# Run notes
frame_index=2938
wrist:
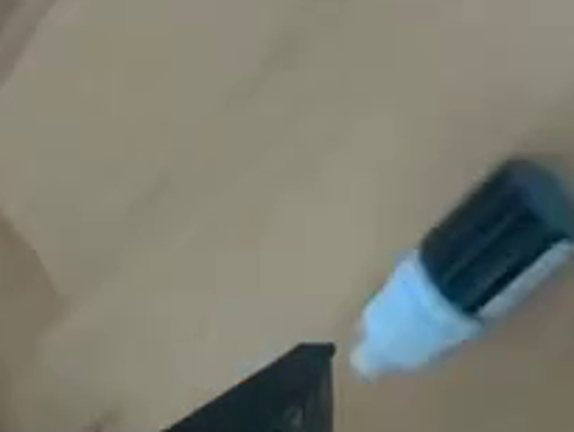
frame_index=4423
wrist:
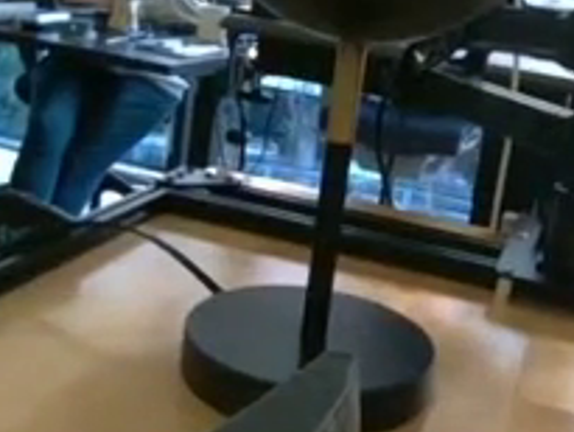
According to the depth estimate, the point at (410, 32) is 46.6cm from the camera.
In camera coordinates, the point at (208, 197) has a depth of 81.0cm.
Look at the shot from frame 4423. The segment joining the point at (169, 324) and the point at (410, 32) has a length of 25.7cm.
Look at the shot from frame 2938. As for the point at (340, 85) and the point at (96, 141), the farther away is the point at (96, 141).
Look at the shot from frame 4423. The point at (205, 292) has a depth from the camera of 65.6cm.
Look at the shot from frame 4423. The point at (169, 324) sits 60.5cm from the camera.
